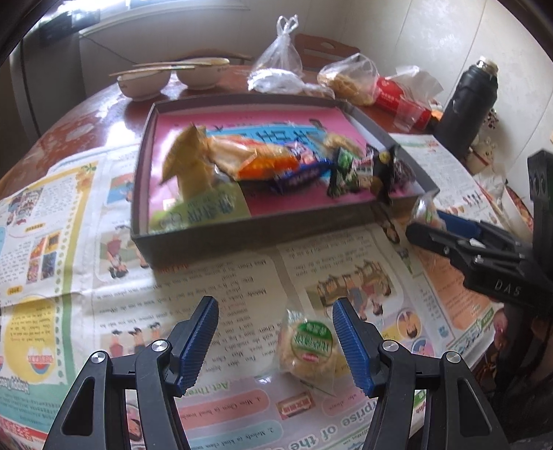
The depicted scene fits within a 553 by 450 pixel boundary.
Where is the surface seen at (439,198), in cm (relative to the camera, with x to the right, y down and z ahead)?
(24.6, -4.5, 27.7)

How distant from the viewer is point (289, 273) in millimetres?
162

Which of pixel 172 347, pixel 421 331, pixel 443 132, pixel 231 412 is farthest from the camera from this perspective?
pixel 443 132

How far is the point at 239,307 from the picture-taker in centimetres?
14.0

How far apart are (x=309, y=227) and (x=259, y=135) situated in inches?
5.84

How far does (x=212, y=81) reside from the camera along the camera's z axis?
1.228ft

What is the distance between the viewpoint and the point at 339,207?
16.2 cm

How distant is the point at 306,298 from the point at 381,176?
0.110m

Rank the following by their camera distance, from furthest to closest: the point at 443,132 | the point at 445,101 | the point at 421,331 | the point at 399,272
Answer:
the point at 445,101
the point at 443,132
the point at 399,272
the point at 421,331

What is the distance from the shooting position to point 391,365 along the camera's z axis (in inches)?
2.32

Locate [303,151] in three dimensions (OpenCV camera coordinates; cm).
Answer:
(2.6, -6.9, 20.4)

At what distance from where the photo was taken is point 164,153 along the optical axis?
21.3 centimetres

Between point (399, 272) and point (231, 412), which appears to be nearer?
point (231, 412)

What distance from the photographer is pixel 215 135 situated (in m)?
0.249

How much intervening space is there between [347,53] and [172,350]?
1470mm

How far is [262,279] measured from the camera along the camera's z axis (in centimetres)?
15.6

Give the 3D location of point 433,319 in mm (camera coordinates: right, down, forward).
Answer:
(141, 81, 153)

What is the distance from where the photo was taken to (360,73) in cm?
42.3

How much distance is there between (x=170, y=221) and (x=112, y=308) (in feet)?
0.261

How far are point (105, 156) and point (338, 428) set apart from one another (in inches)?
14.10

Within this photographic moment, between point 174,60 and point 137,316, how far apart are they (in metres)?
1.276

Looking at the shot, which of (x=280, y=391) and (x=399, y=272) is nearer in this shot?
(x=280, y=391)

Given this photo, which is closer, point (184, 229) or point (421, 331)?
point (184, 229)
